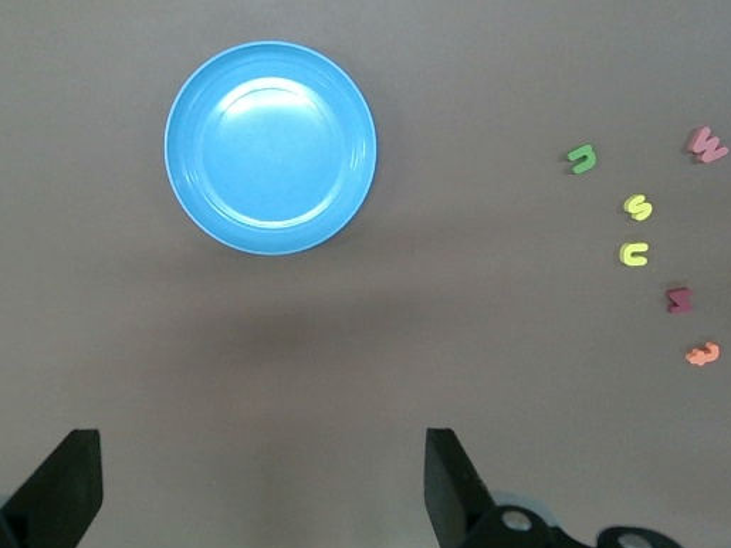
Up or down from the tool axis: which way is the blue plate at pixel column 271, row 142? Up
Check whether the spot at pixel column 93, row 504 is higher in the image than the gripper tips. No
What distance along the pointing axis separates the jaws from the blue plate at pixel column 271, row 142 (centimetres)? Approx. 37.6 centimeters
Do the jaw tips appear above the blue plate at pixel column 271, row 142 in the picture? No
